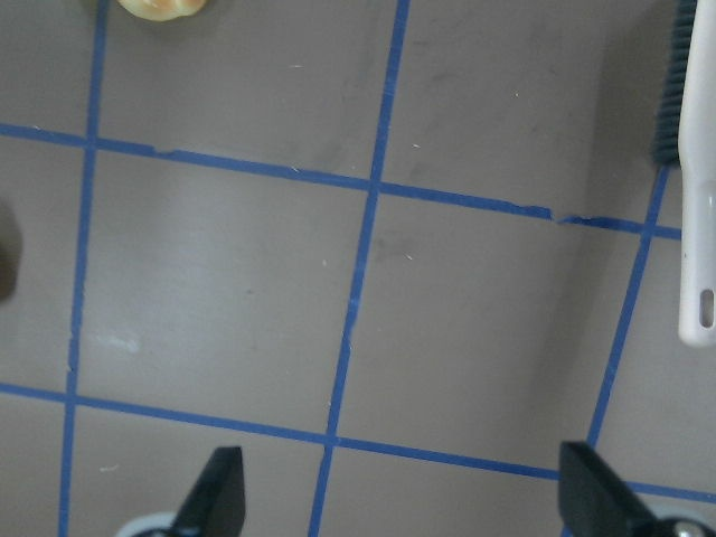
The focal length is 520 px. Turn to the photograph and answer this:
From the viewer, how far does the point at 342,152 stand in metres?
0.438

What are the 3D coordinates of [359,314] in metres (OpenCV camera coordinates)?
(0.000, 0.040, 0.463)

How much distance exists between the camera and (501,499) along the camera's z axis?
0.491m

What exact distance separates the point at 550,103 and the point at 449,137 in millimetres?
87

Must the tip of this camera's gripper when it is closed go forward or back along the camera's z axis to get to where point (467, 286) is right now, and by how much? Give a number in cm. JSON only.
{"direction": "forward", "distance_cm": 29.5}

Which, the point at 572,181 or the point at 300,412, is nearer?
the point at 572,181

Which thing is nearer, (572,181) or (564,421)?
(572,181)

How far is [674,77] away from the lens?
0.409m

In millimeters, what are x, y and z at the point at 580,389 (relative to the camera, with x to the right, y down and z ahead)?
(199, 108, 470)

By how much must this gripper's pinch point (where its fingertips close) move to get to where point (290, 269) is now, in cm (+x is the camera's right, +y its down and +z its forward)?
(-7.3, -5.9, 29.6)

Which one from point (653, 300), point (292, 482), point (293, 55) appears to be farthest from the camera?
point (292, 482)

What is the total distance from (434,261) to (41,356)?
369 millimetres

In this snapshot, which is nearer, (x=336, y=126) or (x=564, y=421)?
(x=336, y=126)

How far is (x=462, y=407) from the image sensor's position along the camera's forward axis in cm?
47.5

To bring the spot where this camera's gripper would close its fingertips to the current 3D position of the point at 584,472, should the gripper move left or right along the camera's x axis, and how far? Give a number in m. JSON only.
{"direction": "right", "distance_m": 0.044}

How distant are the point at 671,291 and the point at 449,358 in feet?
0.660

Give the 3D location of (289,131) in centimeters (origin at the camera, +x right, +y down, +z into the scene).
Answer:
(-5.9, -11.7, 43.6)

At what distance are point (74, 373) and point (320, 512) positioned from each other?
0.265 metres

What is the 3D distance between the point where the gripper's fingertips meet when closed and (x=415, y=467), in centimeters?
35.3

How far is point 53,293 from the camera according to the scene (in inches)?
18.34

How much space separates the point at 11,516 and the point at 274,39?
516 millimetres

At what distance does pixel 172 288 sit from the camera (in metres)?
0.462

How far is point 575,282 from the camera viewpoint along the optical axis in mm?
452

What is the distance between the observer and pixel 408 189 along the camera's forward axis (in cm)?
44.2

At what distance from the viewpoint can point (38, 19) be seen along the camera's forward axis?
16.73 inches

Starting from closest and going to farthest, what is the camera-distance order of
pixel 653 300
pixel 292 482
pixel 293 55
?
pixel 293 55, pixel 653 300, pixel 292 482

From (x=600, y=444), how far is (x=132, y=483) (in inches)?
17.42
